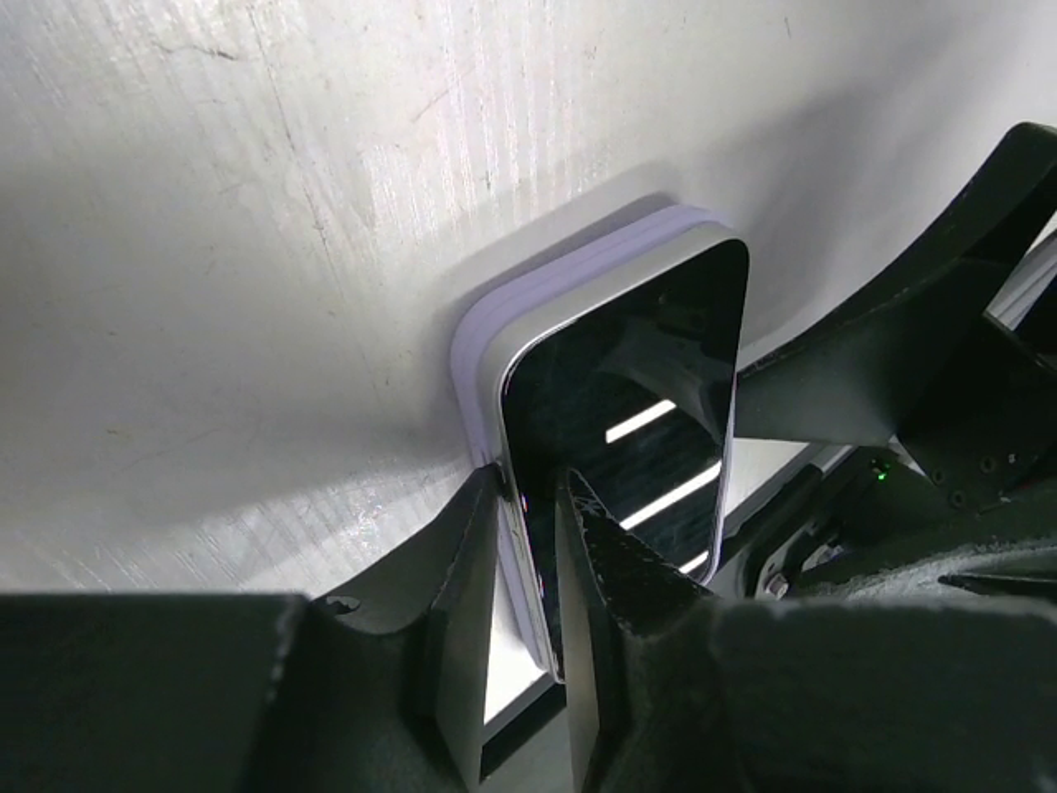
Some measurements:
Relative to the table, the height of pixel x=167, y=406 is 0.0 in.
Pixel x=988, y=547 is 3.5 in above the table.
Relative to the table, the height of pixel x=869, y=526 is 1.2 in.
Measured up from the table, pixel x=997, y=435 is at 2.9 in.
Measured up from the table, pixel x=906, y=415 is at 1.9 in.
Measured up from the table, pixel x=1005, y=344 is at 2.4 in.
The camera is 3.7 in above the table.
